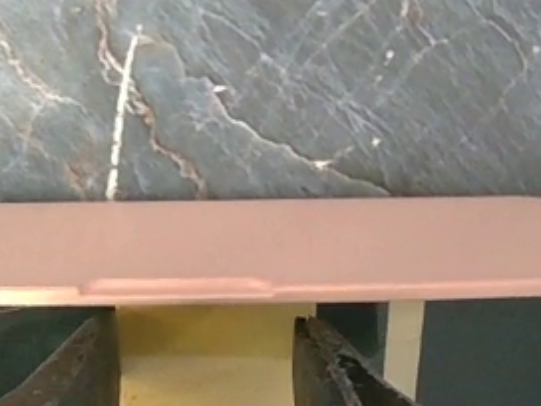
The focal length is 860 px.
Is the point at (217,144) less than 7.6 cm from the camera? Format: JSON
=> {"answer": false}
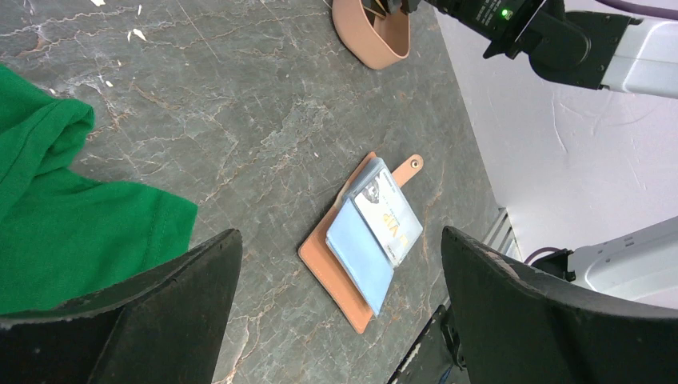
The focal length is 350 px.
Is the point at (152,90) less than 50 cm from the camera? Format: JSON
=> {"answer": true}
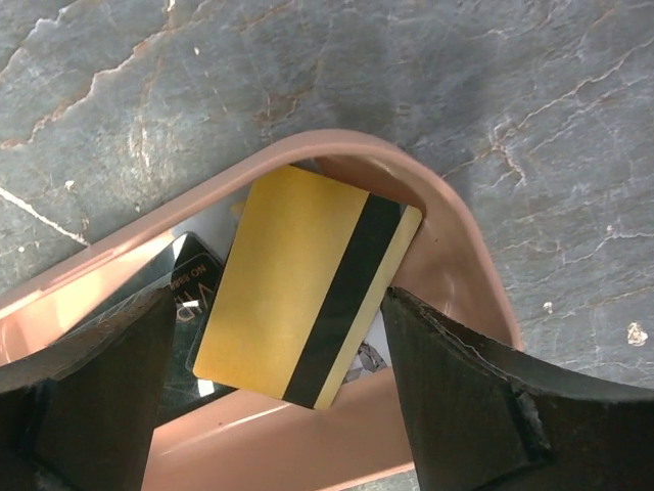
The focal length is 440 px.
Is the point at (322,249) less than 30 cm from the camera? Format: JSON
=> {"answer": true}
